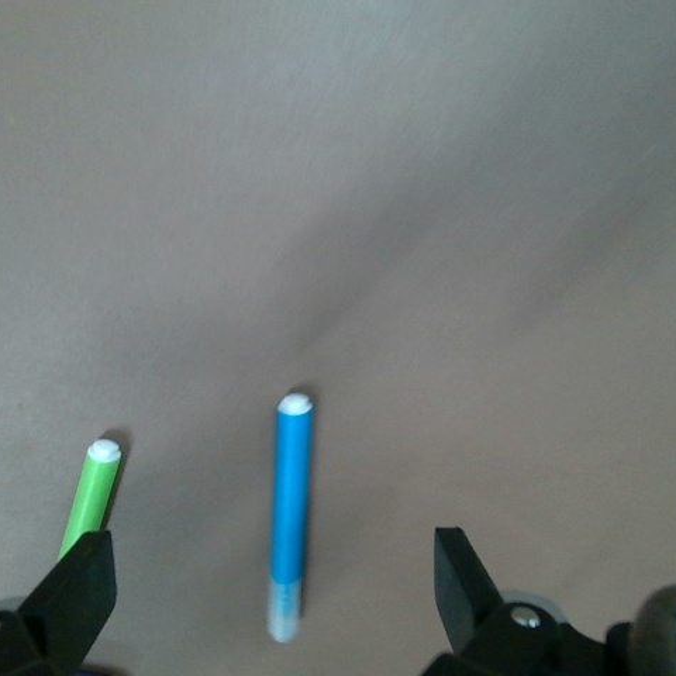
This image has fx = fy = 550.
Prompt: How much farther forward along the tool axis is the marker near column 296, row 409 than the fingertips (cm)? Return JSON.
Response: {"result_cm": 8.6}

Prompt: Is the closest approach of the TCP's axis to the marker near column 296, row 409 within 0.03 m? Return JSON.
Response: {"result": true}

